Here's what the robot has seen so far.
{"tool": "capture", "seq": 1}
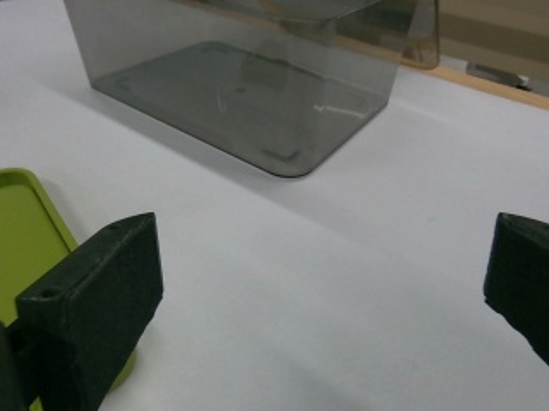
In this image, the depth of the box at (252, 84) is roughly two hundred eleven millimetres.
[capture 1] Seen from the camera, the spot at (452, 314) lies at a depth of one hundred seventy-one millimetres.
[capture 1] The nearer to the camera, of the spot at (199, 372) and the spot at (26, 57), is the spot at (199, 372).
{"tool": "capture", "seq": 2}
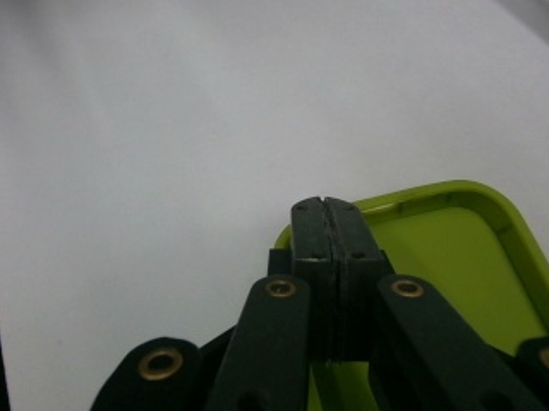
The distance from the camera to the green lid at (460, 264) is one hundred thirteen millimetres.
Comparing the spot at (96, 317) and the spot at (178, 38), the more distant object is the spot at (178, 38).
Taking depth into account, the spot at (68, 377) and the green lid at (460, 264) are one hundred nineteen millimetres apart.
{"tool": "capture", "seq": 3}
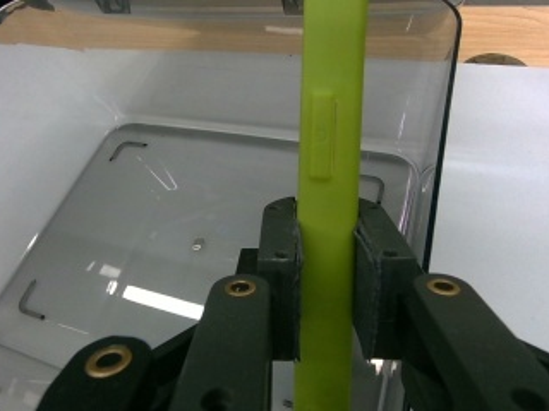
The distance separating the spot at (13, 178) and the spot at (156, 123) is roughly ninety-seven millimetres.
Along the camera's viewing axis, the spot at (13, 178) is two hundred thirty-two millimetres out.
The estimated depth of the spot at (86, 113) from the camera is two hundred eighty millimetres.
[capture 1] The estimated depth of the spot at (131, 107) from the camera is three hundred three millimetres.
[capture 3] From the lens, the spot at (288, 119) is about two hundred fifty-two millimetres away.
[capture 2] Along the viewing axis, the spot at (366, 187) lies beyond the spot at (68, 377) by twenty-two millimetres.
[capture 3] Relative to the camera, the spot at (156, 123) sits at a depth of two hundred seventy-eight millimetres.
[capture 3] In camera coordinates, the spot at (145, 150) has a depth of two hundred sixty-seven millimetres.
